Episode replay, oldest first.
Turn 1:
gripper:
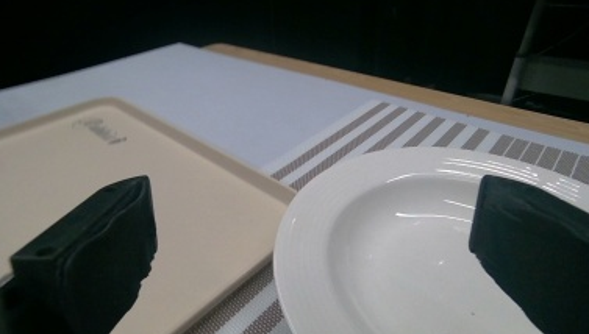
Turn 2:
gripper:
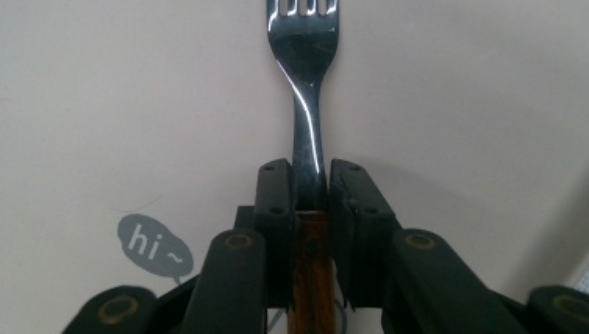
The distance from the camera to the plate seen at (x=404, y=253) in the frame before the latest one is 0.222 m.
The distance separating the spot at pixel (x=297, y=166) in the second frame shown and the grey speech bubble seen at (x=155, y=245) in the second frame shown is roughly 0.070 m.
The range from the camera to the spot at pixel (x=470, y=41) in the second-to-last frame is 1.551 m.
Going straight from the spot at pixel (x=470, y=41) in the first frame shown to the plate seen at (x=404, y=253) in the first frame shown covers 1.635 m.
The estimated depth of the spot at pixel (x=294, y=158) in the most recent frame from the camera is 0.098 m.
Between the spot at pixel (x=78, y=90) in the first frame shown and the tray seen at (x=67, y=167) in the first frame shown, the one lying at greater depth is the spot at pixel (x=78, y=90) in the first frame shown.
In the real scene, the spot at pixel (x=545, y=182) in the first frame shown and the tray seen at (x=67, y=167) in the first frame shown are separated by 0.407 m, point to point.
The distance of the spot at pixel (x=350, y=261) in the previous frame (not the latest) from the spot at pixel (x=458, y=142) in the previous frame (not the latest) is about 0.206 m.
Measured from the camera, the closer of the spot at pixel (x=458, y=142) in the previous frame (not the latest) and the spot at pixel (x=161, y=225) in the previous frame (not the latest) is the spot at pixel (x=161, y=225) in the previous frame (not the latest).
